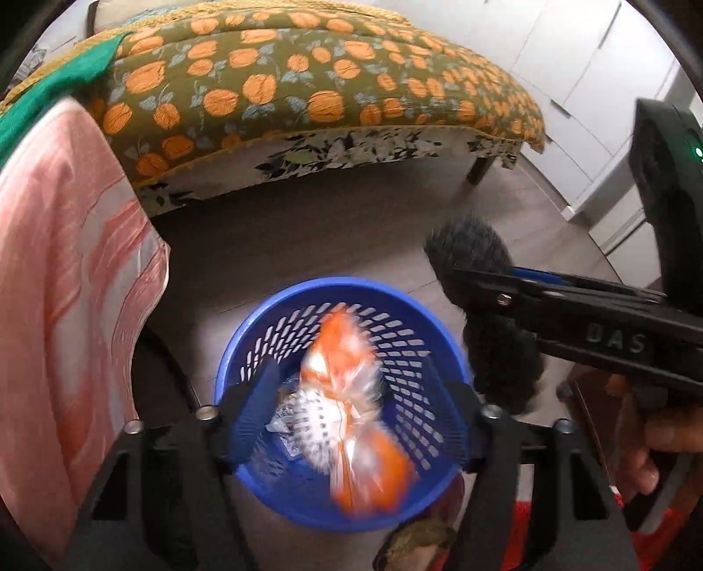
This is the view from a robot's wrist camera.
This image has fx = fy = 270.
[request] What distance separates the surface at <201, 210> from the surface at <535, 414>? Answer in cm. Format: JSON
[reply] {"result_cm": 102.5}
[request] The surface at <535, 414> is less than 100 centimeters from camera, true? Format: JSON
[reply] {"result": true}
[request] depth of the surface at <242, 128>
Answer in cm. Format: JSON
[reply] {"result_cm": 25.5}
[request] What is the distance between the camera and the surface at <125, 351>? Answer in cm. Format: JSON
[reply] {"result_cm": 18.6}
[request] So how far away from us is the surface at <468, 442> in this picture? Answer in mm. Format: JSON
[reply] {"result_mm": 63}
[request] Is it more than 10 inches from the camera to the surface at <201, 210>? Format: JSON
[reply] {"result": true}
